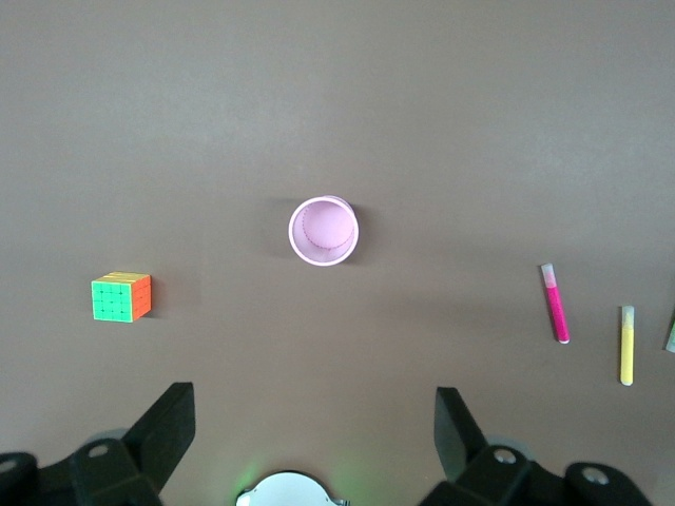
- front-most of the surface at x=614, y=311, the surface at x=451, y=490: surface at x=451, y=490
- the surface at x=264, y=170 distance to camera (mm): 610
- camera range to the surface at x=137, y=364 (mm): 679
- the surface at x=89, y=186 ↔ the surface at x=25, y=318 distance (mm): 255
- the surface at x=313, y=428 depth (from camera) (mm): 690
